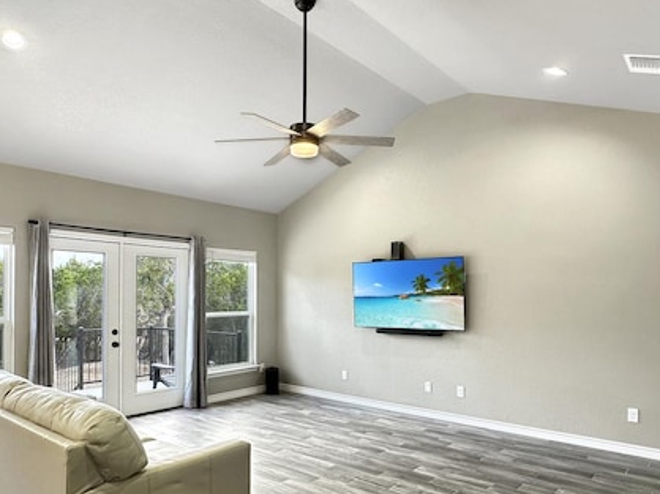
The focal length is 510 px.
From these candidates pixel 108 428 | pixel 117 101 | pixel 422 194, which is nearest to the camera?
pixel 108 428

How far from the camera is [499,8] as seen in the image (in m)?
3.24

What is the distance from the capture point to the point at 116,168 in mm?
5559

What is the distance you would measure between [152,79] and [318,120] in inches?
74.1

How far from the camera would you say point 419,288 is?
5981 millimetres

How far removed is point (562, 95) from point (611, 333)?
2270mm

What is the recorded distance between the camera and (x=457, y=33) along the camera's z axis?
12.7ft

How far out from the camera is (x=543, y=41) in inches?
142

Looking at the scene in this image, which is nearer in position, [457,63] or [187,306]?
[457,63]

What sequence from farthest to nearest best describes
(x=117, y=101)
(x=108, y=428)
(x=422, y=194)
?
(x=422, y=194) → (x=117, y=101) → (x=108, y=428)

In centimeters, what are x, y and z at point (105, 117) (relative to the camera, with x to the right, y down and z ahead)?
(-210, -120, 472)

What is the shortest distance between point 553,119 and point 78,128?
15.2 ft

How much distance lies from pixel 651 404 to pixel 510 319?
1429 millimetres

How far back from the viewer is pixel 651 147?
469 cm

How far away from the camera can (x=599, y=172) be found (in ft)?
16.3

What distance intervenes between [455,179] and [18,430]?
4.93 m

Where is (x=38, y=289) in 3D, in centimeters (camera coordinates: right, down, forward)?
(-294, 44, 501)

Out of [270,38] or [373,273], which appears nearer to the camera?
[270,38]

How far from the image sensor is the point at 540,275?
526 cm

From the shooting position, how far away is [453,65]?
15.5ft

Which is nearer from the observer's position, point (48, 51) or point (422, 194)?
point (48, 51)

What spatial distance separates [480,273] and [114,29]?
13.9ft

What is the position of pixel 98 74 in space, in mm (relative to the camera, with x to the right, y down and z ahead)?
(-1916, -1414, 4198)
